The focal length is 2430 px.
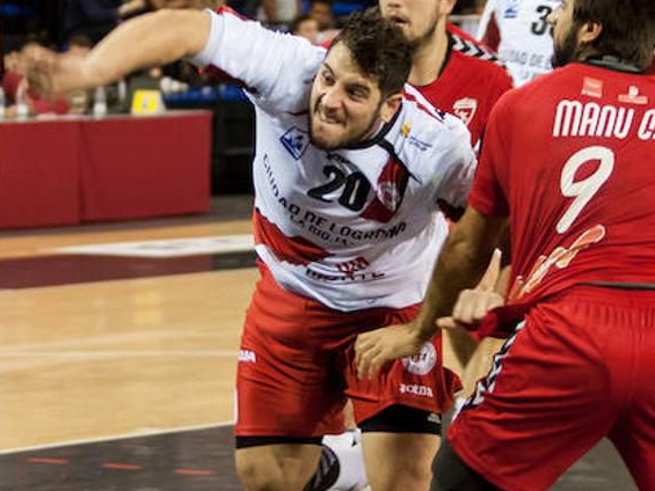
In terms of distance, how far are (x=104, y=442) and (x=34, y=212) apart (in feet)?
34.2

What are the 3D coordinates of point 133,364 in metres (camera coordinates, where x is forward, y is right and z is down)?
(13.02, -1.04, 0.64)

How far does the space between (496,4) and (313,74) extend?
153 inches

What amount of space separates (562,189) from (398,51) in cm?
87

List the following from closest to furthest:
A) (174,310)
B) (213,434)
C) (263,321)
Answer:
(263,321) → (213,434) → (174,310)

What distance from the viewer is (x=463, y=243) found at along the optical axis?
5925 mm

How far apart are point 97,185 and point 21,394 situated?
31.1 ft

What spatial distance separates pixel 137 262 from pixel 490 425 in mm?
12546

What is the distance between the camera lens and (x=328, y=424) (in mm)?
7160

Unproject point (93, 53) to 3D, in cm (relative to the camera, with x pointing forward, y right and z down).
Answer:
(552, -53, -44)

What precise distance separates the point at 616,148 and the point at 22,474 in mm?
4618

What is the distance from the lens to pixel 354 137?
6.48 meters

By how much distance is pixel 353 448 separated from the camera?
25.1ft

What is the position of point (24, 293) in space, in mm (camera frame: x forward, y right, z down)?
(16109, -2015, 320)

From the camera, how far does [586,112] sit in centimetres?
572

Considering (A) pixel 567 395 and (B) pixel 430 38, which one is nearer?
(A) pixel 567 395

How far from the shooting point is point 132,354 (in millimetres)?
13359

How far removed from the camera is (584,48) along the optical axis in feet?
19.2

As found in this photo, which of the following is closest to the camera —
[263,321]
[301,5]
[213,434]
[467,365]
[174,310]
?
[263,321]

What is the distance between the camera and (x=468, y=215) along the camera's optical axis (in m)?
5.94

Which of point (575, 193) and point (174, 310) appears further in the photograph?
point (174, 310)

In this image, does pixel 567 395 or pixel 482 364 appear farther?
pixel 482 364

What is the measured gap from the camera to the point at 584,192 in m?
5.74
